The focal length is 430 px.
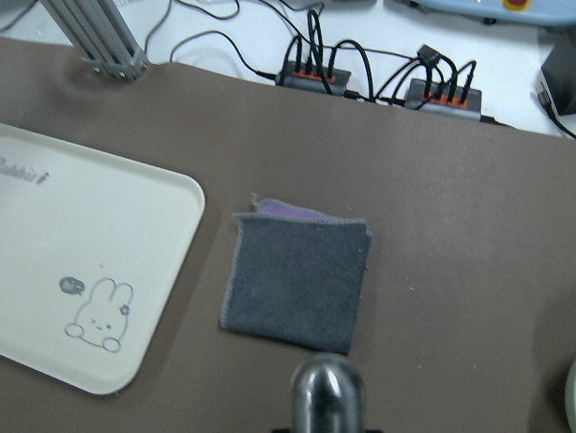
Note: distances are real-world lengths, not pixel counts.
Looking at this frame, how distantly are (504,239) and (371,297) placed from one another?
0.494 feet

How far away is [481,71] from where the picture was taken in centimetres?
65.4

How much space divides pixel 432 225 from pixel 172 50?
558 millimetres

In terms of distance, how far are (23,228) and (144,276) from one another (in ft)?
0.580

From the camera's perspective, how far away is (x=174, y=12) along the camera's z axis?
2.567ft

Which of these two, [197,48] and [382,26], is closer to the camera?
[382,26]

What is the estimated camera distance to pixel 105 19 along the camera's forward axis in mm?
465

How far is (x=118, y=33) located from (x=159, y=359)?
358 mm

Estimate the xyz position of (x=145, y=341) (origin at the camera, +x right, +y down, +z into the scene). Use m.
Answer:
(-0.146, 0.128, 0.445)

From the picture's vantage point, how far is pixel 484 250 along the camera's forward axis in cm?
44.3

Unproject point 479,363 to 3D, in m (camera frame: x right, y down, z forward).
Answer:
(0.176, 0.134, 0.397)

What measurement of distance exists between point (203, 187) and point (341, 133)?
180 millimetres

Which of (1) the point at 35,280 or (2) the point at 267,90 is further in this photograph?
(2) the point at 267,90

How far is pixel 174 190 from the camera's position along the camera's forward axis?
52.2 centimetres

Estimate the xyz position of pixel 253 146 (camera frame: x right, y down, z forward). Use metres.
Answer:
(-0.042, -0.087, 0.537)

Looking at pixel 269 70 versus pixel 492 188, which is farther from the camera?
pixel 269 70

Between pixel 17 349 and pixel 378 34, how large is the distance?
661mm

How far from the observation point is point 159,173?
0.531m

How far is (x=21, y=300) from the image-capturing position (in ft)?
1.592

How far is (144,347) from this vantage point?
44.2cm

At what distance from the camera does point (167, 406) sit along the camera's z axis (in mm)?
415

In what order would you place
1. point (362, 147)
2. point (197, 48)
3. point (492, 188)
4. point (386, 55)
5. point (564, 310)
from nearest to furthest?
point (564, 310)
point (492, 188)
point (362, 147)
point (386, 55)
point (197, 48)

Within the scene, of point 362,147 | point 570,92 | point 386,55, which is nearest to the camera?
point 362,147
